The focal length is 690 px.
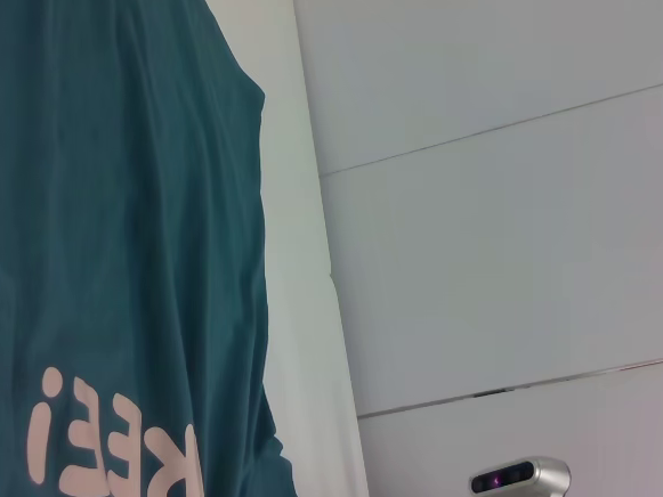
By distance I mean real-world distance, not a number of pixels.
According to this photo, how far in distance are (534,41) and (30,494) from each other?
970 millimetres

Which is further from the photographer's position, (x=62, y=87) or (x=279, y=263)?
(x=279, y=263)

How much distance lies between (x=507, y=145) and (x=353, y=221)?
0.818 ft

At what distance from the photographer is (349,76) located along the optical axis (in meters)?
1.13

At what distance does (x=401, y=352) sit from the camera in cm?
96.3

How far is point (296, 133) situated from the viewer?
99.1cm

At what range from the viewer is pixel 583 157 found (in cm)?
97.5

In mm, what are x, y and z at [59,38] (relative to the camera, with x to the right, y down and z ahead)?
(-156, -122, 403)

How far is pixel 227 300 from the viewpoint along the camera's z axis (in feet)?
1.83

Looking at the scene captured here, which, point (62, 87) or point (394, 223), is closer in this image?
point (62, 87)

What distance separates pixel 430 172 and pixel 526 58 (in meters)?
0.22

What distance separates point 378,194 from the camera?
1049 mm

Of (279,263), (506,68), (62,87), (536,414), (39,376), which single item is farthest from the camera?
(506,68)

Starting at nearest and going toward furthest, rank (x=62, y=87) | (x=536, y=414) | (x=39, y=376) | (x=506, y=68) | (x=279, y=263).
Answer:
(x=39, y=376), (x=62, y=87), (x=279, y=263), (x=536, y=414), (x=506, y=68)

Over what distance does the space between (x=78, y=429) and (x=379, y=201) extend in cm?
75.6

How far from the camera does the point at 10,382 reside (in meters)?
0.28

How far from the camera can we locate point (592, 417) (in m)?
0.87

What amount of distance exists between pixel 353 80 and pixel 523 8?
0.28m

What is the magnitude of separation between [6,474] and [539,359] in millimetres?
754

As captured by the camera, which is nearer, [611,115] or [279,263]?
[279,263]

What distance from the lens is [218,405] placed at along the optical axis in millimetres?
487

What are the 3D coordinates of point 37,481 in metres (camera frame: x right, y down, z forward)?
(-0.123, 0.098, 0.292)

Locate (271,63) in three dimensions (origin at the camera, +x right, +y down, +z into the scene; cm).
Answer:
(-8.1, -24.9, 93.6)
